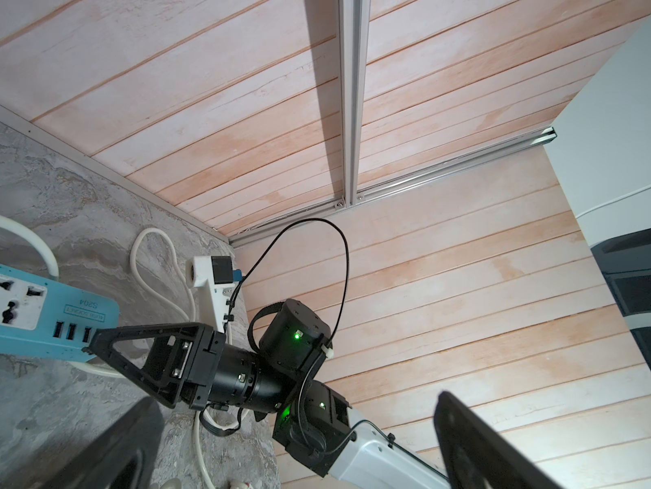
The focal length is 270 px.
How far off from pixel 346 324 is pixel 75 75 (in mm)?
708

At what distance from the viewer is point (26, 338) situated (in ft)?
0.545

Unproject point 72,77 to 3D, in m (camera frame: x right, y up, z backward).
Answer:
(-0.269, 0.166, -0.268)

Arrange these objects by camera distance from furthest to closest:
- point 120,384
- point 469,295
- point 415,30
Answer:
point 469,295 > point 415,30 > point 120,384

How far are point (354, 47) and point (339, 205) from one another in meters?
0.495

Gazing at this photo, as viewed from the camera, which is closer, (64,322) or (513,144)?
(64,322)

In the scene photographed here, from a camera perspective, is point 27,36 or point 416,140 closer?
point 27,36

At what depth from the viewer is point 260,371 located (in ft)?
0.856

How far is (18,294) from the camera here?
16.9 centimetres

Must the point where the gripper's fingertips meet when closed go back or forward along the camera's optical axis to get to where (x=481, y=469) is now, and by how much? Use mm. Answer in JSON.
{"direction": "back", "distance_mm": 21}

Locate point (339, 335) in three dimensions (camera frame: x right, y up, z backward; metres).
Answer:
(0.035, -0.241, -0.769)

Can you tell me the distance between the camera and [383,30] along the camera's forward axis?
378 mm

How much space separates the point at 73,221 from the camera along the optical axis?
0.945 feet

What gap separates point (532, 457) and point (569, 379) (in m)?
0.199

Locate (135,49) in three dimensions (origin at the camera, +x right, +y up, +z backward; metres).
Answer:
(-0.200, 0.192, -0.273)

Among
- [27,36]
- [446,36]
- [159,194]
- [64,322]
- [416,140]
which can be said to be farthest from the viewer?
[416,140]

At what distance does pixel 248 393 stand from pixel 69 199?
0.291 meters

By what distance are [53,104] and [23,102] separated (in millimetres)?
25

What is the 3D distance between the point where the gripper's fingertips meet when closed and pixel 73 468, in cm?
6.2

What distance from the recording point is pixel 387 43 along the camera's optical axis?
399 mm

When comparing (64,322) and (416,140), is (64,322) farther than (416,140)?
No

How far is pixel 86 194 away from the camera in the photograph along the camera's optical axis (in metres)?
0.315

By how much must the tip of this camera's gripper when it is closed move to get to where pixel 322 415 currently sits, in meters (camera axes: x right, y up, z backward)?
(0.005, -0.103, -0.170)

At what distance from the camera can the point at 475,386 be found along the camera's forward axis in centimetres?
73.2

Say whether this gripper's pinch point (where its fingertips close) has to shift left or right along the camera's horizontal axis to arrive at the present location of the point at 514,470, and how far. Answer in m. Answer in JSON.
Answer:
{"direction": "right", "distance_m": 0.051}

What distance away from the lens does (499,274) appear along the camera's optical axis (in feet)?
2.546

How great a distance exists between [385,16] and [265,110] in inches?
7.70
